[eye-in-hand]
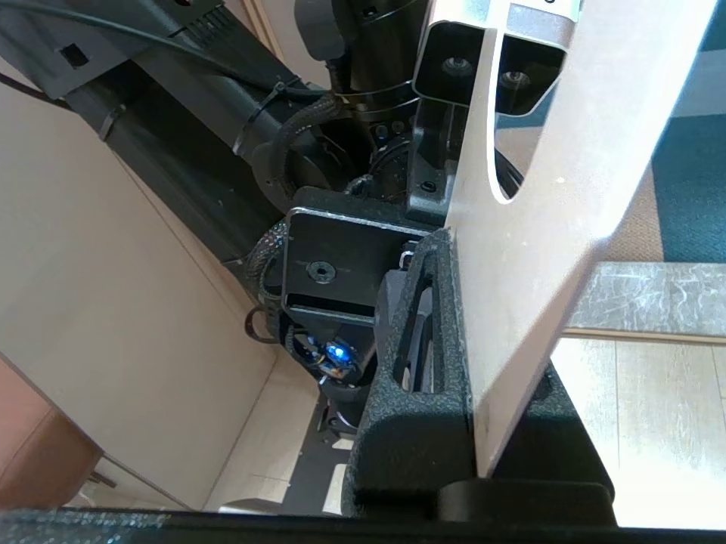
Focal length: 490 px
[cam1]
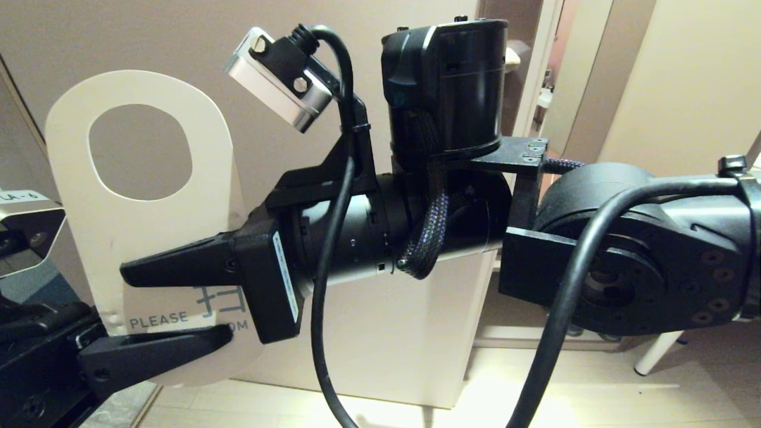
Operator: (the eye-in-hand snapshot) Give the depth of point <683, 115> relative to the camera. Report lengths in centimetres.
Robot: About 150.7 centimeters
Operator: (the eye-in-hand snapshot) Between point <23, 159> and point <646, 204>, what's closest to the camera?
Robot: Point <23, 159>
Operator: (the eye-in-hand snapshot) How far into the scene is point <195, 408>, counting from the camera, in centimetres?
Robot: About 109.4 centimeters
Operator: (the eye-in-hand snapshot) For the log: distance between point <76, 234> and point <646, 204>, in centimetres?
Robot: About 135.9 centimeters
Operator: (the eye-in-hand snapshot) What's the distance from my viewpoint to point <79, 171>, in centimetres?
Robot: About 80.5 centimeters
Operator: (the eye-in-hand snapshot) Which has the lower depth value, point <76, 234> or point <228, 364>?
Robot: Point <76, 234>
